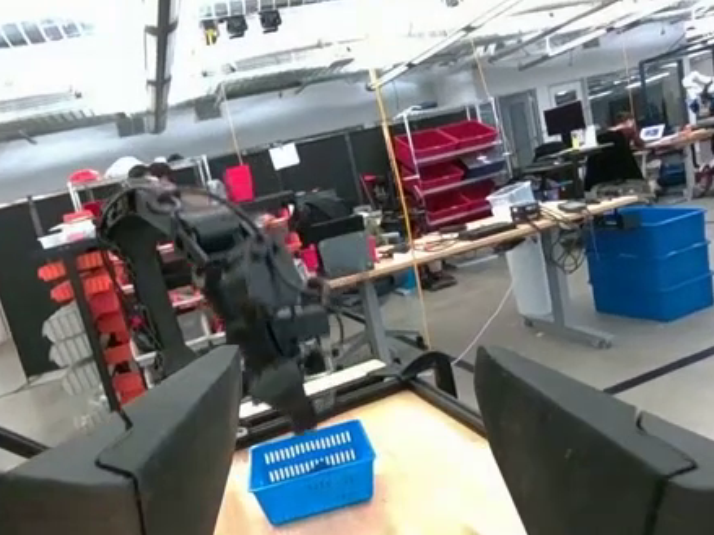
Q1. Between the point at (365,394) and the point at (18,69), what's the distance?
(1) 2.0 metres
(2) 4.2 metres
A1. 2

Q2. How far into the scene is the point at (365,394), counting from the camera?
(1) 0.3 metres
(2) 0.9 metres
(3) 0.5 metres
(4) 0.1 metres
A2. 2

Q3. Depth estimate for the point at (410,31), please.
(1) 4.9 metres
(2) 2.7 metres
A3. 1

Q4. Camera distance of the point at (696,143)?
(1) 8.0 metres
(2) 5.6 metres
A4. 2

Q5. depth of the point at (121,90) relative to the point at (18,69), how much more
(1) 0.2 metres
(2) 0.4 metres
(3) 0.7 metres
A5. 3

